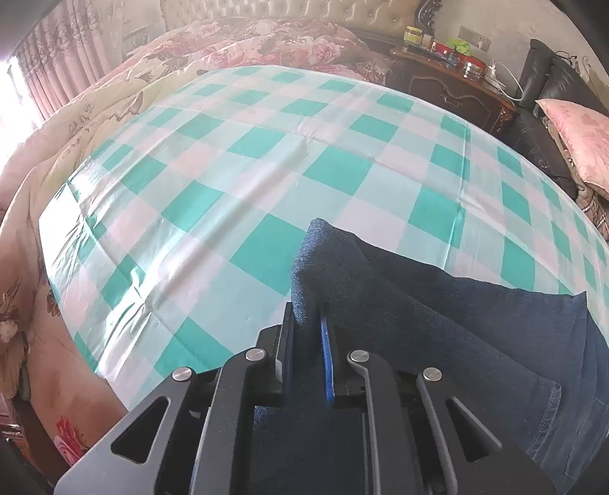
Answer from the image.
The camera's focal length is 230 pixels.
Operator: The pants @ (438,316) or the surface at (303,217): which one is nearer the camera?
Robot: The pants @ (438,316).
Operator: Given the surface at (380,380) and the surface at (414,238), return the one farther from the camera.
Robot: The surface at (414,238).
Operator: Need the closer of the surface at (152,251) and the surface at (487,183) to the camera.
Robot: The surface at (152,251).
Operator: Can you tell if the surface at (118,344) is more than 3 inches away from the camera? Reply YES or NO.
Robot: YES.
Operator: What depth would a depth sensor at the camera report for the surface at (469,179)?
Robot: Approximately 9.0 inches.
